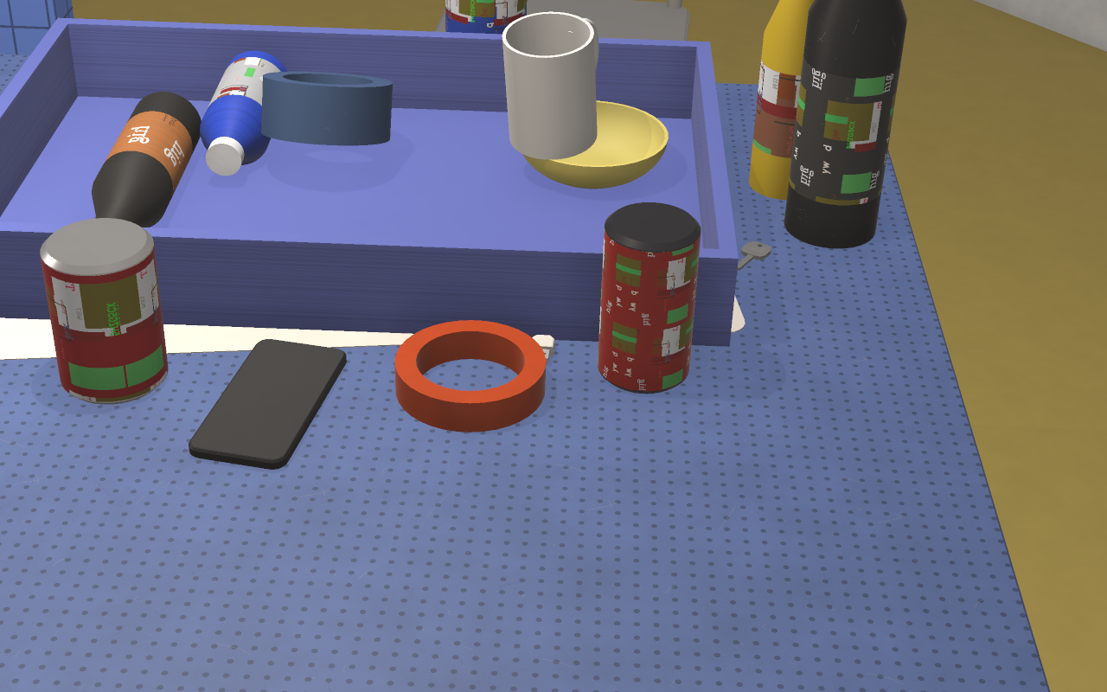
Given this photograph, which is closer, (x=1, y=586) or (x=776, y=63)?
(x=1, y=586)

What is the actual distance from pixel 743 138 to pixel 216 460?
2.120ft

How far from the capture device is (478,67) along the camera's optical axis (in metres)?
1.540

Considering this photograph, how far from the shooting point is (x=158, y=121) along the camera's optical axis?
139.0cm

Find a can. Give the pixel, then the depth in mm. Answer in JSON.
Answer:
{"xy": [648, 297], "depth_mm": 1135}

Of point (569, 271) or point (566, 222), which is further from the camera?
point (566, 222)

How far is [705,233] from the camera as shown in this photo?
52.86 inches

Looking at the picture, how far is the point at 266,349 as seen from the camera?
1201 millimetres

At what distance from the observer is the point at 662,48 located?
1.524 m

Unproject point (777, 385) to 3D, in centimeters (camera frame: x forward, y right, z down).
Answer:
(119.6, 16.0, 2.8)

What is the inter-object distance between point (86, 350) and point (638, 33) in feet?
6.363

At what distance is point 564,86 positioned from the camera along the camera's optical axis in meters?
1.353

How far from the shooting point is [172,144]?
1378 mm

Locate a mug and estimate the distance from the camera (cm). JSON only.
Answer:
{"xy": [551, 84], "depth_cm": 135.0}

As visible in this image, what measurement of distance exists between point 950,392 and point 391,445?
400 millimetres

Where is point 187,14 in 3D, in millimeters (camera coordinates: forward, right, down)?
(4150, -909, -823)

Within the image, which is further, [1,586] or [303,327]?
[303,327]

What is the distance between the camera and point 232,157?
139.8 centimetres

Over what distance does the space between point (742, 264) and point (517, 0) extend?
1.219 ft
